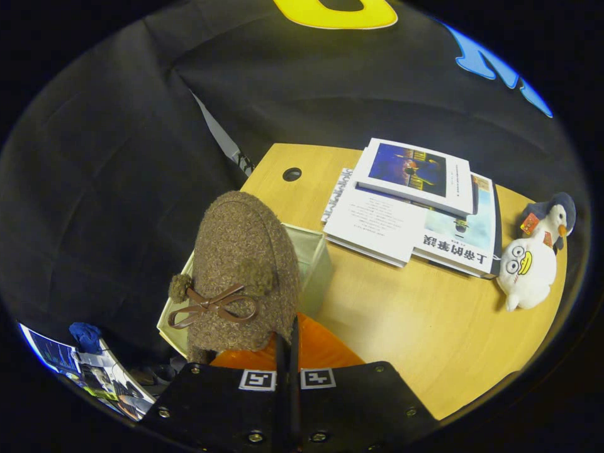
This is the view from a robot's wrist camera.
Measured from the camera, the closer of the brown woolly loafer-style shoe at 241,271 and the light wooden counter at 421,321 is the brown woolly loafer-style shoe.
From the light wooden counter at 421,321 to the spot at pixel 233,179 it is 104.5 cm.
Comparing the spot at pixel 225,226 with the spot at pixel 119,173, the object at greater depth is the spot at pixel 119,173.
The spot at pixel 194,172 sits 78.9 cm from the camera.
